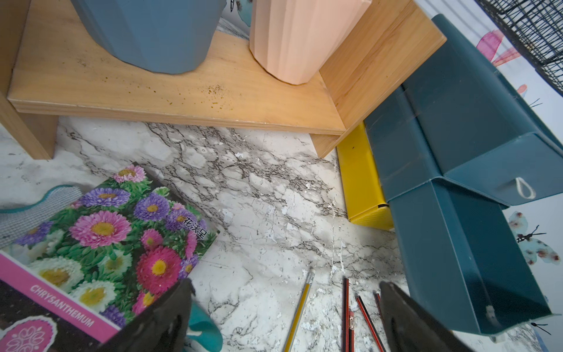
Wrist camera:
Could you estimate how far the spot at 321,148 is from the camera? around 364 mm
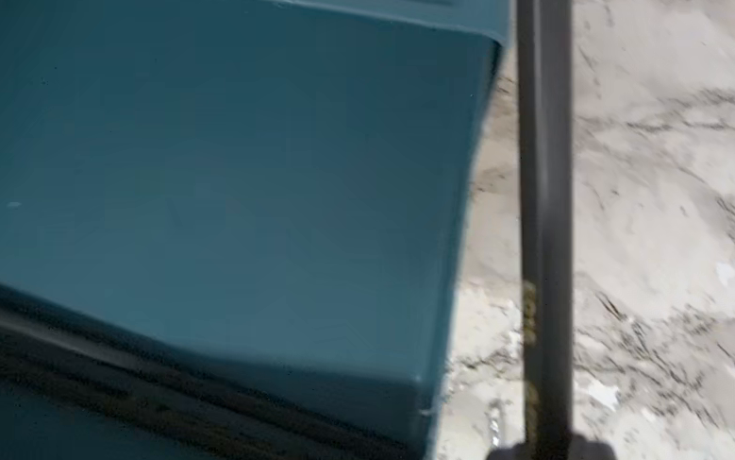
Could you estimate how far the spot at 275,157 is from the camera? around 235 mm
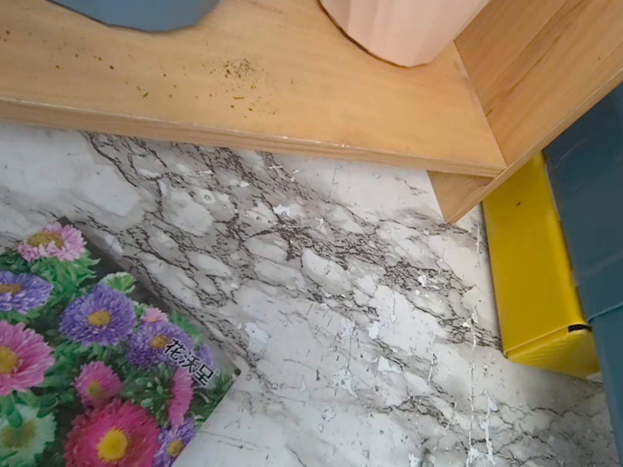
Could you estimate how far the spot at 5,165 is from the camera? around 239 mm
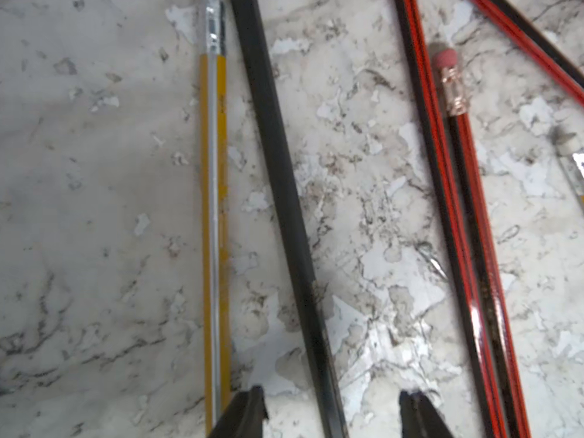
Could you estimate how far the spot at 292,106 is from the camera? around 118 mm
